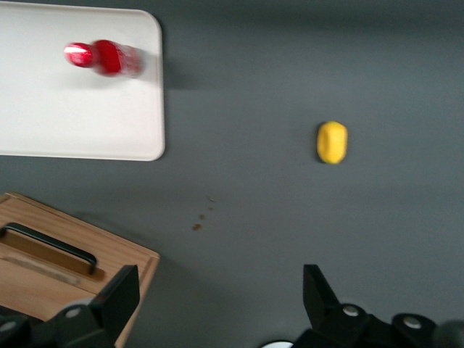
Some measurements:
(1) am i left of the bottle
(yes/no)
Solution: No.
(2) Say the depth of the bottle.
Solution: 38.2 centimetres.
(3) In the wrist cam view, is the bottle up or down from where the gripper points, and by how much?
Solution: Up 18.3 centimetres.
